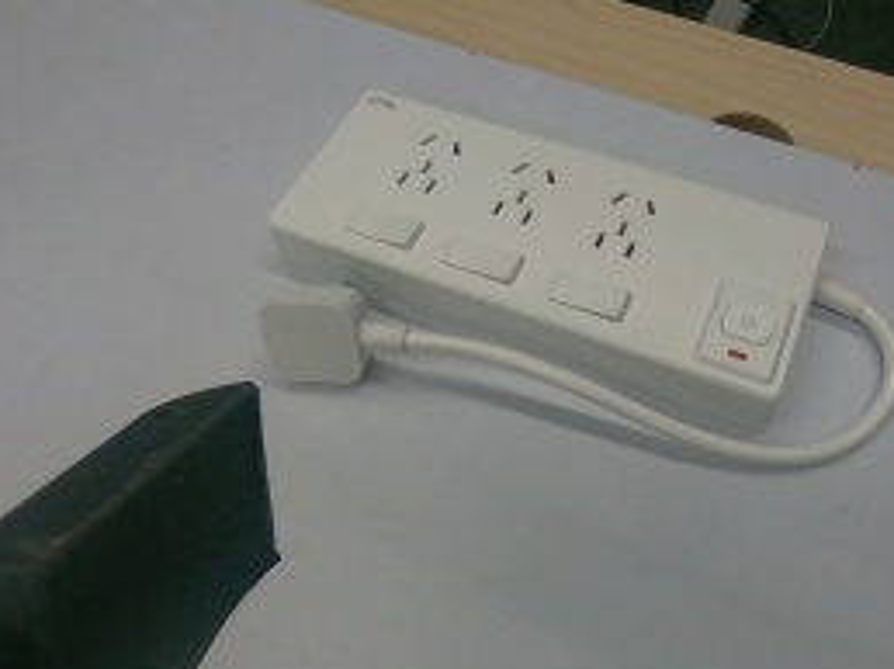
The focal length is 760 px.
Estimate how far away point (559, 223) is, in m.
0.300
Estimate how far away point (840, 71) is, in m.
0.411
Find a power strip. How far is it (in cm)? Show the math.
Location: (552, 247)
Edge pixels: (305, 167), (798, 330)
Apparent size = sqrt((798 - 305)^2 + (330 - 167)^2) = 519 px
Physical size: about 21.1 cm
Distance from the camera = focal length * physical size / apparent size = 760 * 21.1 / 519 = 30.9 cm
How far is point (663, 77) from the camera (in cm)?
41.0
